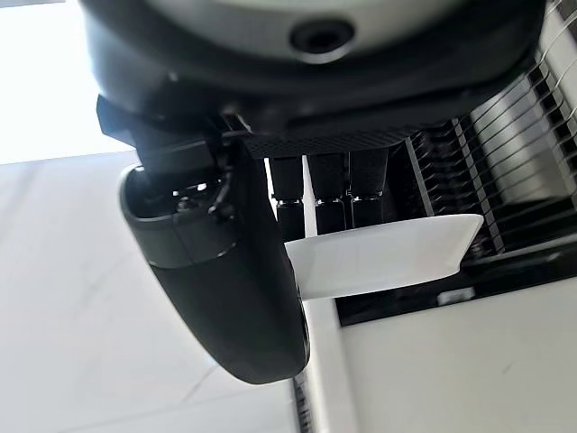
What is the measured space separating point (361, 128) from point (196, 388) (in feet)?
3.132

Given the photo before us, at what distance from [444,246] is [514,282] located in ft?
1.449

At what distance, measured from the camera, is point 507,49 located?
0.148 feet

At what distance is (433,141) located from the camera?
1.731 ft

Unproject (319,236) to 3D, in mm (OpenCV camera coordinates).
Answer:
(15, 5, 127)

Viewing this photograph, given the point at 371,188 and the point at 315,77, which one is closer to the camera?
the point at 315,77

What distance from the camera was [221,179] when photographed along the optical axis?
65 mm

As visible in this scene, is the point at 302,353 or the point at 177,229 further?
the point at 302,353

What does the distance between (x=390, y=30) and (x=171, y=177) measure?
52mm

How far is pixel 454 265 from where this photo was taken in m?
0.146

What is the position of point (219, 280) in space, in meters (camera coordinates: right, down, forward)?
(-0.018, 0.015, 0.071)

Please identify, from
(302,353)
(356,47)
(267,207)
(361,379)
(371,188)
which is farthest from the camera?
(361,379)

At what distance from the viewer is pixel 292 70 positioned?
0.150ft

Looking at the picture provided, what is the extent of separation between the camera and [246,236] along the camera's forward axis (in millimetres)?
69

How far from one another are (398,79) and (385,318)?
0.433m

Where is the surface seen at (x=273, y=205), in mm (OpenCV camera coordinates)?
(-8, -11, 148)

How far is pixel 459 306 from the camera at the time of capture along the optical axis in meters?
0.437

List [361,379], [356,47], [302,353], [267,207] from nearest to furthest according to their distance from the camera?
1. [356,47]
2. [267,207]
3. [302,353]
4. [361,379]

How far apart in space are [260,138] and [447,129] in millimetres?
572

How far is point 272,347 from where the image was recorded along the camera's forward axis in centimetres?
9.2

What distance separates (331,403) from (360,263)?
30.3cm

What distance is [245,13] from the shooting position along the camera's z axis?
4.0 centimetres

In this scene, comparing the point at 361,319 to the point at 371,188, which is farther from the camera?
the point at 361,319
